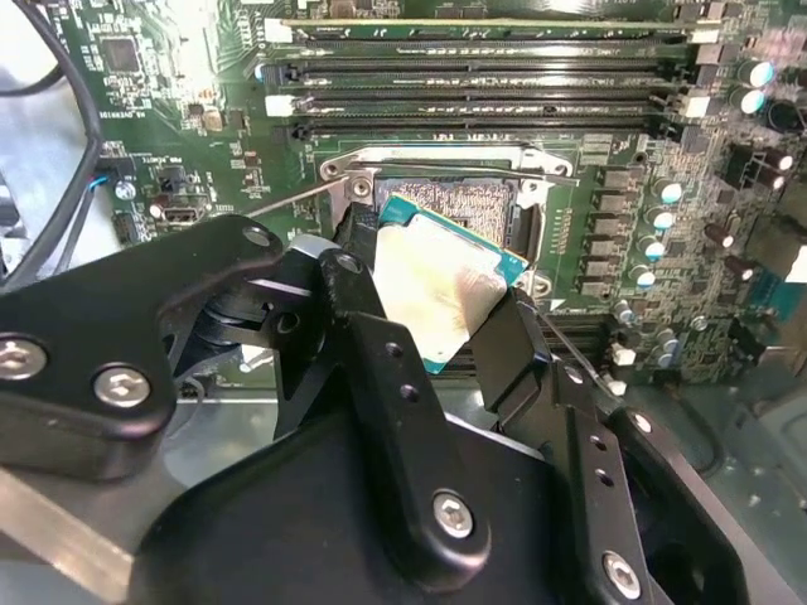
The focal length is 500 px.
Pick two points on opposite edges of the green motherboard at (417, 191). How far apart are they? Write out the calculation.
Real size ≈ 28.4 cm
Opposite edges: (115, 191), (797, 191)
Size in pixels = 797 - 115 = 682 px
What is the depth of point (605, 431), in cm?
9.9
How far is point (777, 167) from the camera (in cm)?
19.3
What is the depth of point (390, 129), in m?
0.194
